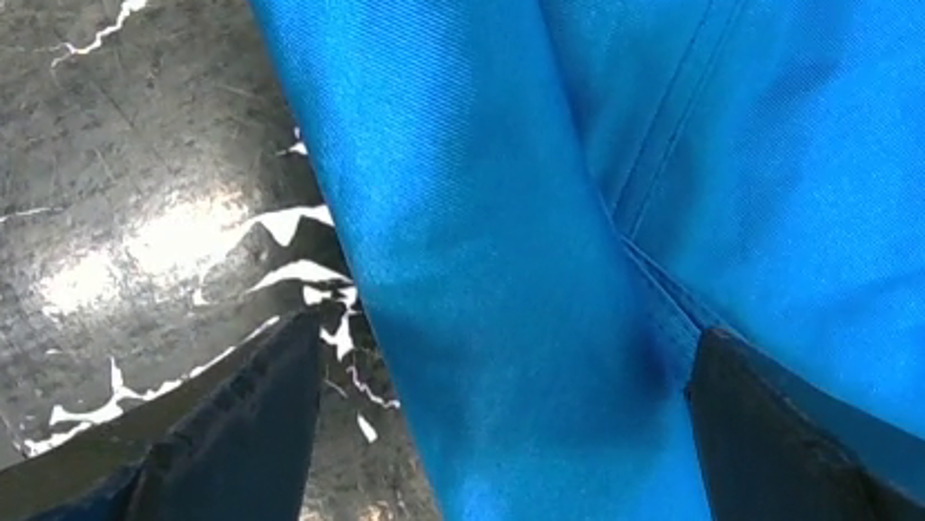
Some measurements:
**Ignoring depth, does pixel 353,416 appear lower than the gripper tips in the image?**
Yes.

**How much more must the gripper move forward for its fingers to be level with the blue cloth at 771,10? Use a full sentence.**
Ignoring sideways offset, the blue cloth at 771,10 is ahead of the fingertips along the gripper's pointing direction by 55 millimeters.

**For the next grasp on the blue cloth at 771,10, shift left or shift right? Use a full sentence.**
In this image, the blue cloth at 771,10 sits on the gripper's right.

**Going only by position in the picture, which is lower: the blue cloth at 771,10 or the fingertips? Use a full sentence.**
The fingertips are lower in the picture.

